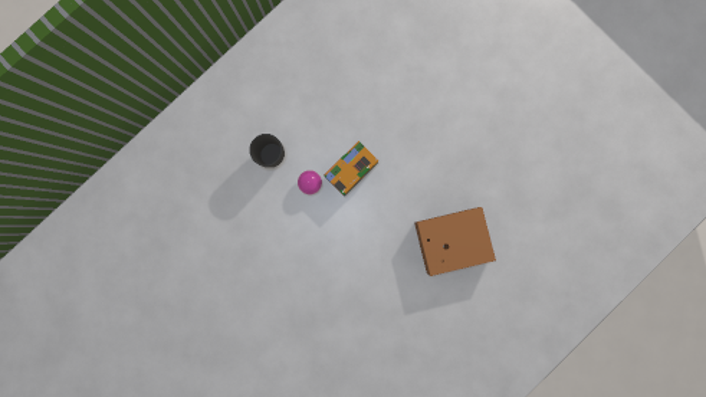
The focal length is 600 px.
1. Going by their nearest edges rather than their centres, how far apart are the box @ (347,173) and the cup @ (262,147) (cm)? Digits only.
7.1
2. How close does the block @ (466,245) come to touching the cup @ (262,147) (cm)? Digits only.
23.6
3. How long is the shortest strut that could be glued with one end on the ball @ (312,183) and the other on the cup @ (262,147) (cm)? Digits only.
3.7
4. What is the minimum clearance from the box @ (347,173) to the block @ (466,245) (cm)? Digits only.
11.1
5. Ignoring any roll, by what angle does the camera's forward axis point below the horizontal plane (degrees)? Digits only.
88
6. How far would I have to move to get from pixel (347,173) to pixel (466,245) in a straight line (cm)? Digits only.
21.7
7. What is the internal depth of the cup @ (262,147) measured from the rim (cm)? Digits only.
6.7
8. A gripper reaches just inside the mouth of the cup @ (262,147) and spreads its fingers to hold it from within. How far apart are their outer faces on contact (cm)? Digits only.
4.7
